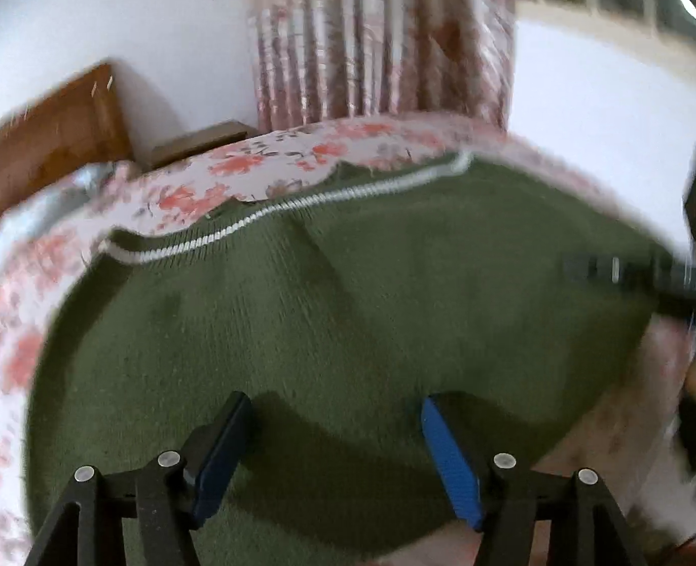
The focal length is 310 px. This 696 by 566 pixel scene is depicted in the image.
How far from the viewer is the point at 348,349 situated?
0.137 m

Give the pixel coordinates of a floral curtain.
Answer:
(379, 41)

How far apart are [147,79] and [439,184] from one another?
5.577 feet

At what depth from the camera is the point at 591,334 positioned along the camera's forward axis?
13.7 cm

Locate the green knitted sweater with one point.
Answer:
(343,305)

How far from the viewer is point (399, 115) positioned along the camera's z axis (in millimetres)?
540

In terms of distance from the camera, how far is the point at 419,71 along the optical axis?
20.15 inches

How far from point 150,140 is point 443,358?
71.97 inches

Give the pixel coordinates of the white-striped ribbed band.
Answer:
(293, 203)

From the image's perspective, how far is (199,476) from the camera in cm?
6.1

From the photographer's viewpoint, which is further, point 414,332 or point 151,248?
point 151,248

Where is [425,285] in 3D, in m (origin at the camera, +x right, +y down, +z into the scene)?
(0.041, 0.001, 0.164)

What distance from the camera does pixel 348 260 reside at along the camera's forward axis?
0.585 feet

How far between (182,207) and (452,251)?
0.277m

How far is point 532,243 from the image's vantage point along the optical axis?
19.2 cm

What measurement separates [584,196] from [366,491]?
1.457ft

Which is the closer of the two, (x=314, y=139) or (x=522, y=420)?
(x=522, y=420)

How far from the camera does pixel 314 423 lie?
0.376 feet

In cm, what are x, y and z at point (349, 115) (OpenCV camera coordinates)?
(0.7, -43.8, 73.2)

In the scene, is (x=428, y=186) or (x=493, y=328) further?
(x=428, y=186)
